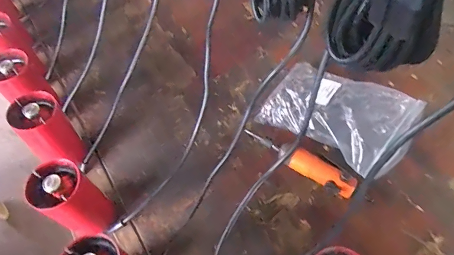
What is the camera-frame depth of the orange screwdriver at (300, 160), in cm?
63.3
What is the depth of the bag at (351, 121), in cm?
64.1
